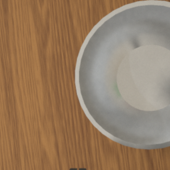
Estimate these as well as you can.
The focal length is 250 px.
Based on this photo, what's the distance between the point at (9,96) and the point at (20,64)? (in centimetres) Don't use digits.
=> Three centimetres.
10 centimetres — is the point at (62,107) closer than that to the camera? Reply YES or NO.
=> NO.
In terms of distance from the camera, does the point at (58,136) exceed the point at (169,16)? Reply YES or NO.
=> YES.
